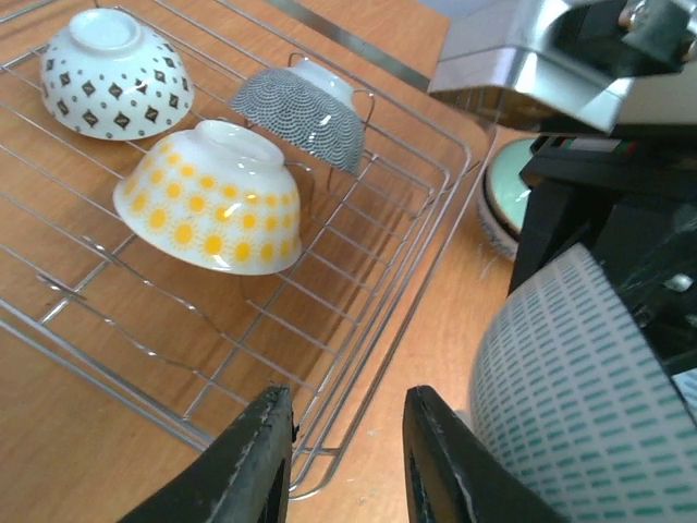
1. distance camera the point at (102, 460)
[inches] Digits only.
10.2
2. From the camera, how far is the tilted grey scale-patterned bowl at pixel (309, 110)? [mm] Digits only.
288
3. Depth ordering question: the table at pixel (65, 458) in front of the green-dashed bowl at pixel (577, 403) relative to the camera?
no
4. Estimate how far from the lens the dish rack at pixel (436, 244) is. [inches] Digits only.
16.0
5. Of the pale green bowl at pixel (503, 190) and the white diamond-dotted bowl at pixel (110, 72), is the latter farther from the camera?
no
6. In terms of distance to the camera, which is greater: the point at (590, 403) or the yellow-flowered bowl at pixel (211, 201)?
yellow-flowered bowl at pixel (211, 201)
